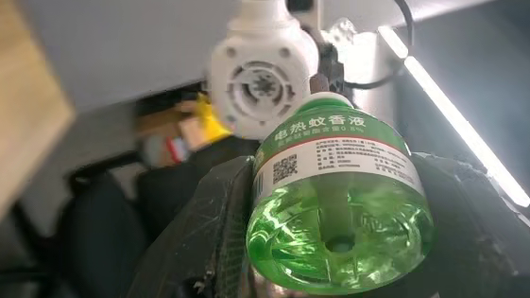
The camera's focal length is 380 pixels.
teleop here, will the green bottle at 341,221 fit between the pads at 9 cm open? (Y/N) Y.
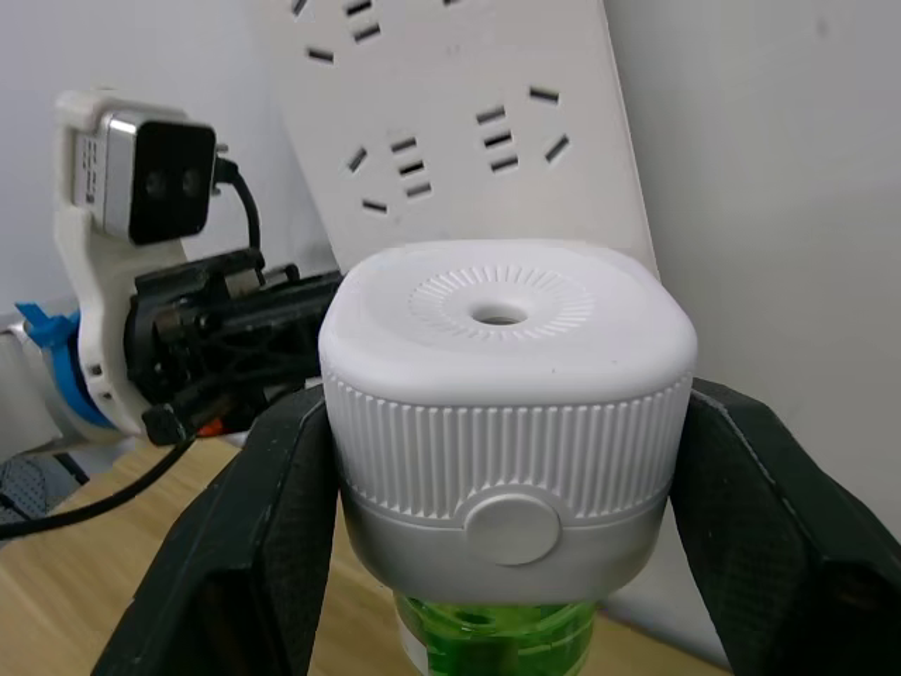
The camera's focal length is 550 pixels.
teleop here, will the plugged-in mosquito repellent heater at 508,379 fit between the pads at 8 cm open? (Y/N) Y.
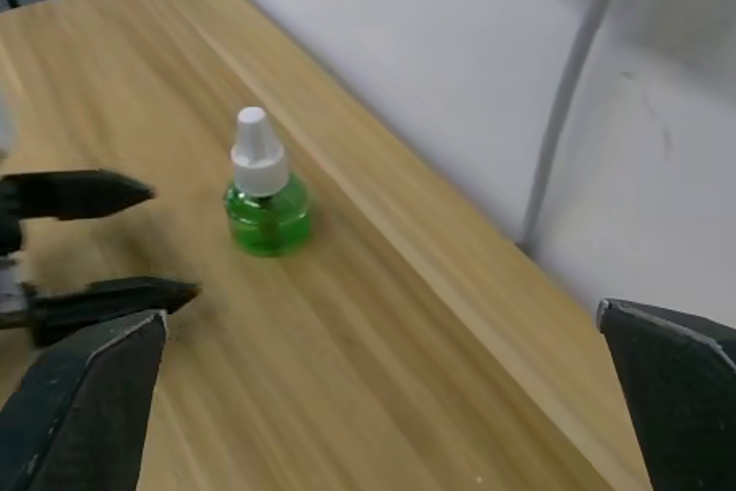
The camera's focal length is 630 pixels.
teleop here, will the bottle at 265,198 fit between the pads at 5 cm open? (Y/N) Y.
